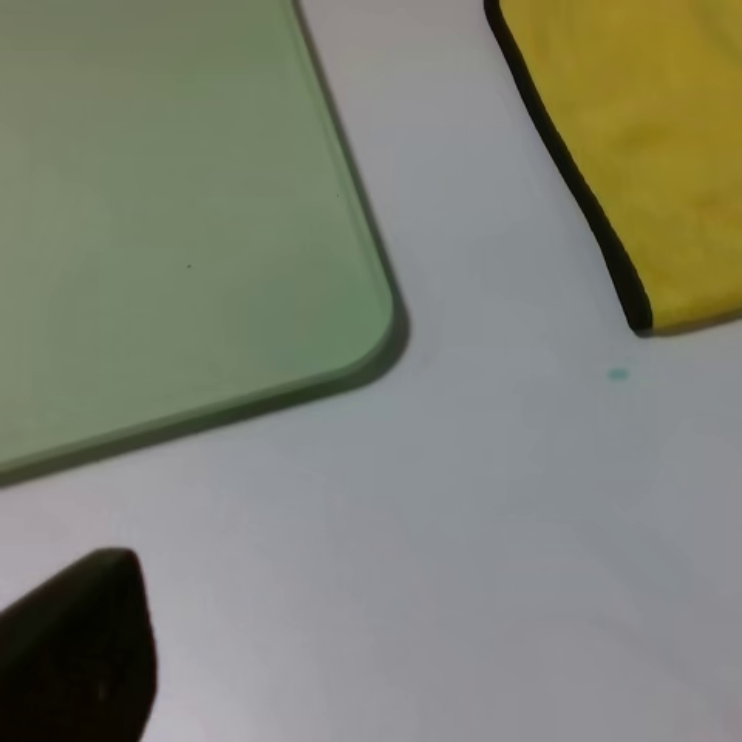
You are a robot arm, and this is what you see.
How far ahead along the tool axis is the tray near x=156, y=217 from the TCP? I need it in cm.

31.4 cm from the fingertips.

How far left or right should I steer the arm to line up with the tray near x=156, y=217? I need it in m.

0.156 m left to line up with the tray near x=156, y=217.

